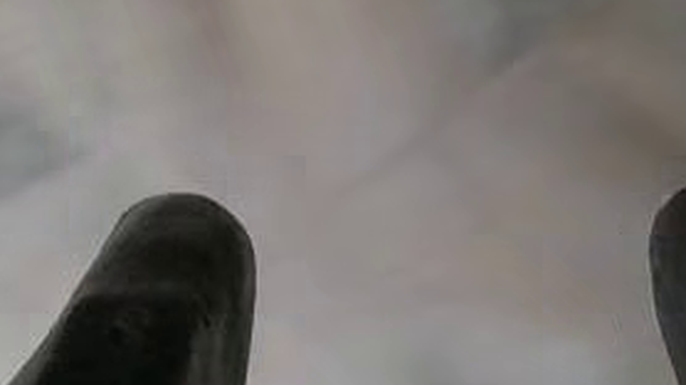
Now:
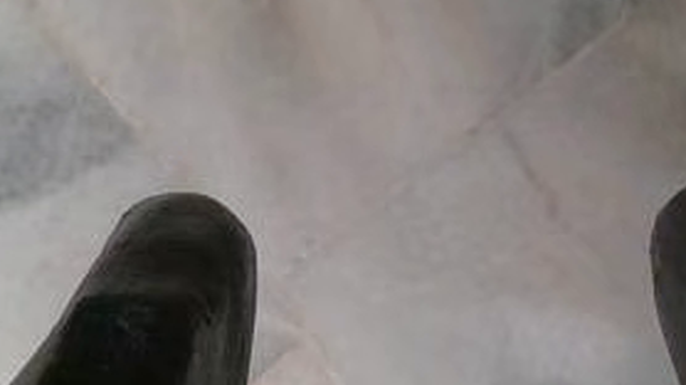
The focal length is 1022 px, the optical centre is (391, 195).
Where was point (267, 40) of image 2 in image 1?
[208, 55]
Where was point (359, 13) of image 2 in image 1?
[298, 28]
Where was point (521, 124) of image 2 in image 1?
[458, 136]
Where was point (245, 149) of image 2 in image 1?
[186, 162]
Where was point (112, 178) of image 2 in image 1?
[56, 193]
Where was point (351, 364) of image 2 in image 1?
[290, 373]
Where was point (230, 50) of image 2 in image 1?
[172, 65]
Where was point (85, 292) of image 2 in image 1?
on the gripper
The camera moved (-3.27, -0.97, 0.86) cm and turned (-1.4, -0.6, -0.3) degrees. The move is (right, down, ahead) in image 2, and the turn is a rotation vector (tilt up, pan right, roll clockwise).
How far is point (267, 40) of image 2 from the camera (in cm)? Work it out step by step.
Same point in image 1: (208, 55)
Lens distortion: small
With the camera's turn undone = (208, 55) rotated by (1.4, 0.6, 0.3) degrees = (219, 29)
Disparity in x = 219 - 267 = -48 px
Pixels from centre = 219 - 391 = -172 px
Depth = (focal length * move right - pixels from centre * move ahead) / disparity = (1022 * (-3.27) - (-172) * 0.86) / (-48) = (-3341.94 - (-147.92)) / (-48) = -3194.02 / (-48) = 66.5 cm
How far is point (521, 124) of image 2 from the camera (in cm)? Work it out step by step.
Same point in image 1: (458, 136)
Lens distortion: small
With the camera's turn undone = (458, 136) rotated by (1.4, 0.6, 0.3) degrees = (469, 111)
Disparity in x = 469 - 521 = -52 px
Pixels from centre = 469 - 391 = 78 px
Depth = (focal length * move right - pixels from centre * move ahead) / disparity = (1022 * (-3.27) - 78 * 0.86) / (-52) = (-3341.94 - 67.08) / (-52) = -3409.02 / (-52) = 65.6 cm
